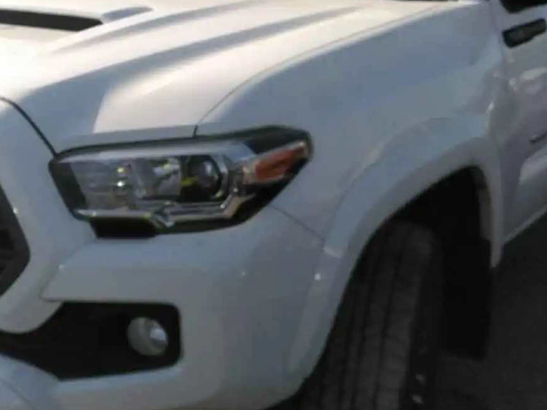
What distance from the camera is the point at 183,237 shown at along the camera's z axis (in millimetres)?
1947

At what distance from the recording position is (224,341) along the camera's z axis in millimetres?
1941

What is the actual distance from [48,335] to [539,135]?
1809mm

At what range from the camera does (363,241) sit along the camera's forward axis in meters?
2.16

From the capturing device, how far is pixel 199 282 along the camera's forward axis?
191 centimetres

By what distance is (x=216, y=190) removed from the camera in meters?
1.97

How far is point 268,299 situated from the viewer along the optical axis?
197 centimetres

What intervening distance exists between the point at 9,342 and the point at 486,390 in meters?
1.83

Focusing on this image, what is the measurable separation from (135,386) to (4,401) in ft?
0.92

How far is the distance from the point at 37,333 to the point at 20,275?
0.13 meters

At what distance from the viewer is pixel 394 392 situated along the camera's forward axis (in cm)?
231

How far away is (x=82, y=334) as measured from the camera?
6.66 ft

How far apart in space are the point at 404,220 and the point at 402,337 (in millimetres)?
365

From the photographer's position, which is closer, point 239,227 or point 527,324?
point 239,227

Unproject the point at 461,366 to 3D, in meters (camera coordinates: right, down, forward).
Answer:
(0.67, 0.57, 3.54)

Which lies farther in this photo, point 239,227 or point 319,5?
point 319,5

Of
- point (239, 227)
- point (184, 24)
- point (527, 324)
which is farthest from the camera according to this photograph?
point (527, 324)

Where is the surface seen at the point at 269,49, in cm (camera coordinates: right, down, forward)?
(-1, -37, 229)

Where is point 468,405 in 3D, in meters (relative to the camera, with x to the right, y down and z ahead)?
(0.64, 0.66, 3.25)

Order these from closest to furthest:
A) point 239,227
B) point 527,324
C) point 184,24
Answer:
point 239,227 → point 184,24 → point 527,324

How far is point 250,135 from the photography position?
1986mm

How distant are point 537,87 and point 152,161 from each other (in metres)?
1.56
